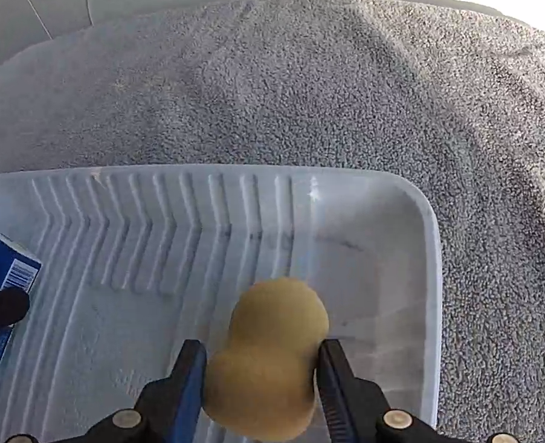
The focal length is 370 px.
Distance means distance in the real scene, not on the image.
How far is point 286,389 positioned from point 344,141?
0.144m

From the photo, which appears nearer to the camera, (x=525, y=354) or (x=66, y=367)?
(x=525, y=354)

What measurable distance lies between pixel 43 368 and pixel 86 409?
36mm

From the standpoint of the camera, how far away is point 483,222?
0.541 feet

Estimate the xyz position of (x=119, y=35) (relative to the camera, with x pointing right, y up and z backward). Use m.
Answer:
(-0.153, 0.195, -0.324)

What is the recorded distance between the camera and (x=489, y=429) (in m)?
0.115

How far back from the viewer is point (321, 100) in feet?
0.730

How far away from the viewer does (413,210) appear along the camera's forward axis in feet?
0.460

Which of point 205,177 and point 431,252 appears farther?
point 205,177

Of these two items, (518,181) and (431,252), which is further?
(518,181)

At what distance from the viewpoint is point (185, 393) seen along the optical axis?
0.271 feet

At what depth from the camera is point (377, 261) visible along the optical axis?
15.8cm

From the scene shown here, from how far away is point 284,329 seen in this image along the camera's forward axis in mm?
108

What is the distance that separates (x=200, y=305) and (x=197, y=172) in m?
0.060

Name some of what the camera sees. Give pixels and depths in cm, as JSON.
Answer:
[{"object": "grey towel", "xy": [440, 109], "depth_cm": 20.6}, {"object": "single tan gourd-shaped sponge", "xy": [265, 360], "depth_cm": 10.1}]

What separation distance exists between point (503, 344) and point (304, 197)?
0.111m

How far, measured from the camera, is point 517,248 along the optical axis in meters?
0.155

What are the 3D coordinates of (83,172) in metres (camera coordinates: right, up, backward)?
(-0.100, 0.028, -0.178)
